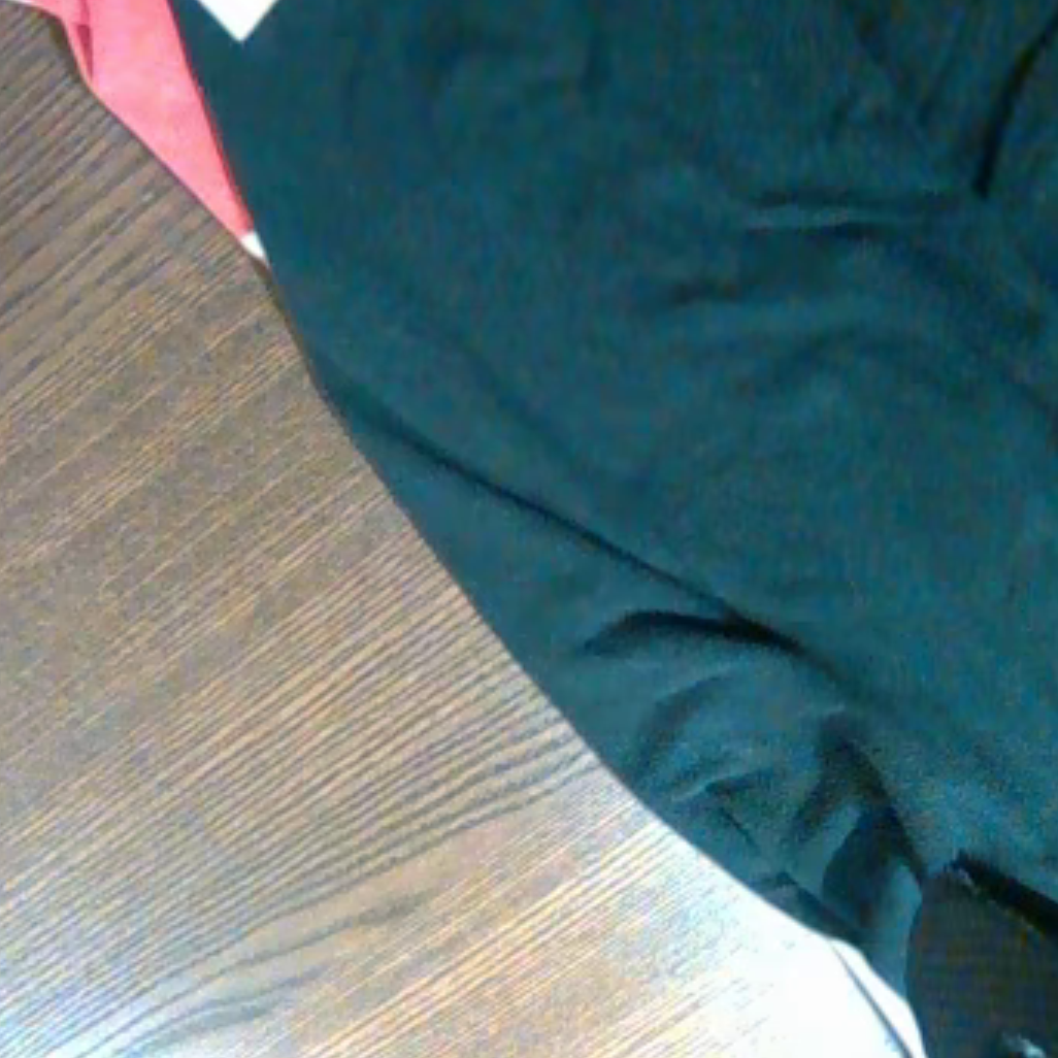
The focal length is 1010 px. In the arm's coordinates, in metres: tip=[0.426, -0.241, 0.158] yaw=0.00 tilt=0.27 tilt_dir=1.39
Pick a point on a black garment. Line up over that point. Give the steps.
Black garment: pixel (861, 360)
Where the gripper would land: (414, 572)
Offset right in the image ≈ 0.110 m
Offset up in the image ≈ 0.054 m
Image right, in the arm's axes = (cos(yaw), sin(yaw)) = (cos(0.00), sin(0.00)) = (1.000, 0.000)
Image up, in the arm's axes = (-sin(yaw), cos(yaw)) = (0.000, 1.000)
Move = offset right × image right + offset up × image up = 0.110 × (1.000, 0.000) + 0.054 × (0.000, 1.000) = (0.110, 0.054) m
Target = tip + move = (0.426, -0.241) + (0.110, 0.054) = (0.536, -0.187) m
Distance to move = √(0.110² + 0.054²) = 0.123 m
Lined up to begin with (within 0.02 m)? 0.123 ≥ 0.02, so no
